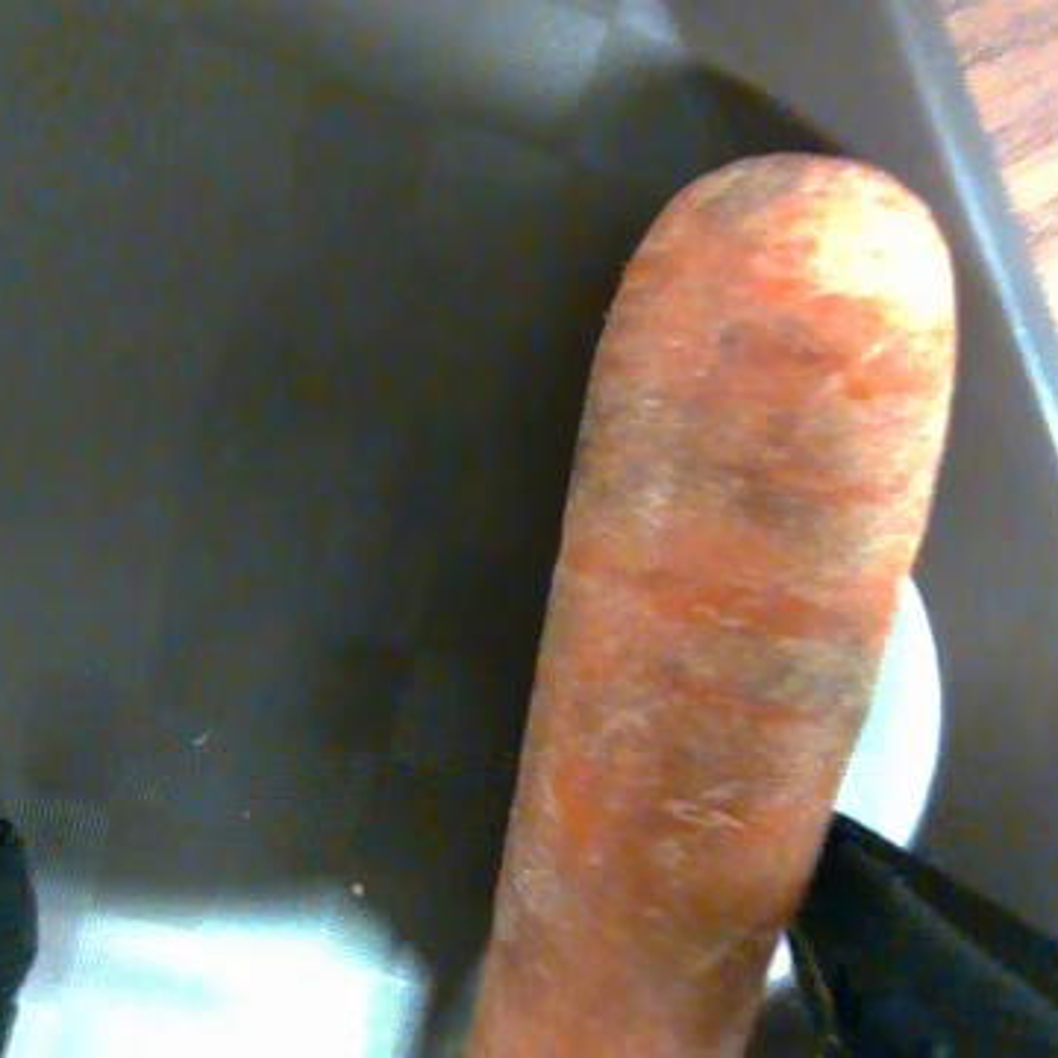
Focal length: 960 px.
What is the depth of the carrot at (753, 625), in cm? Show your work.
Real size ~ 2.5 cm
Edges: (554, 588), (880, 649)
Size in the image = sqrt((880 - 554)**2 + (649 - 588)**2) = 332 px
Distance = focal length * real size / size in the image = 960 * 2.5 / 332 = 7.2 cm
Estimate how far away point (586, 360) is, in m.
0.09
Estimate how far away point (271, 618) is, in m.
0.10
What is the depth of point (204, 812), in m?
0.10
